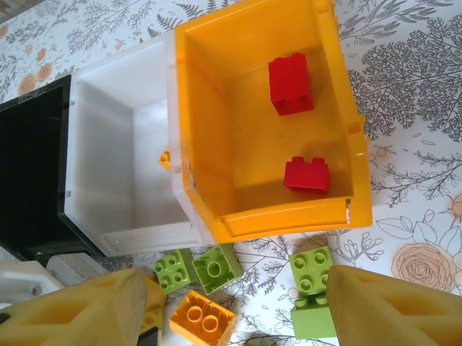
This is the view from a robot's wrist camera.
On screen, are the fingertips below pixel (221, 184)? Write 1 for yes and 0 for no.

1.

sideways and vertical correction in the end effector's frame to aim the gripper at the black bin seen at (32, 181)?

Left 238 mm, down 78 mm.

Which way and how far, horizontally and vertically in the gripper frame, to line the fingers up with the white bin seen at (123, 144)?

Left 121 mm, down 32 mm.

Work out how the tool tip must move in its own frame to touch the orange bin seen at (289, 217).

Right 41 mm, down 45 mm, forward 104 mm.

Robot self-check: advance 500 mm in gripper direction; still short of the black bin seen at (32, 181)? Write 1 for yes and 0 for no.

0

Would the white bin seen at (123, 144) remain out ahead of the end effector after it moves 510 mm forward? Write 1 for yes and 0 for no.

0

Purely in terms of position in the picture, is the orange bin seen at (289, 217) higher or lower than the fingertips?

Higher.

